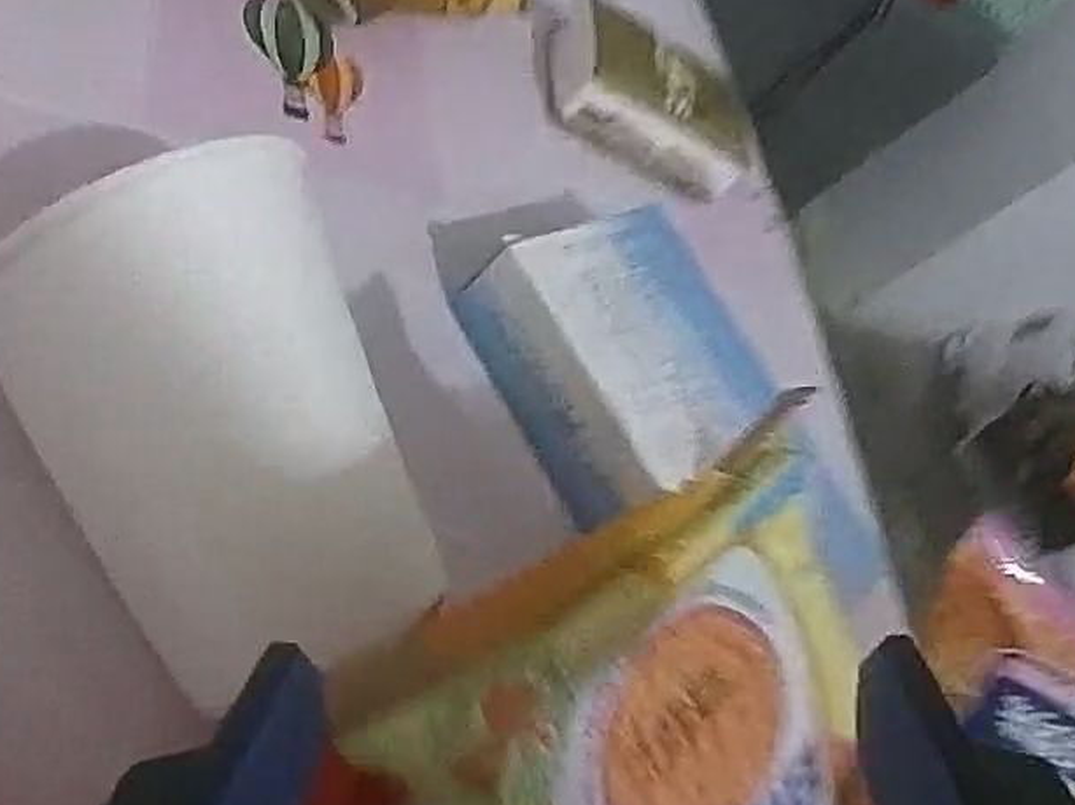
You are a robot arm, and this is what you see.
To separate the white paper cup from the yellow cracker packet at pixel [662, 753] by inserting the gripper between them, on which side of the white paper cup does it enter in the image, right or left?
Right
If the camera wanted to lean toward the white paper cup, which way would it lean, right or left?
Left
With a dark bar growing down from the image's top, would the yellow cracker packet at pixel [662, 753] stay uncovered longer than the white paper cup?
Yes
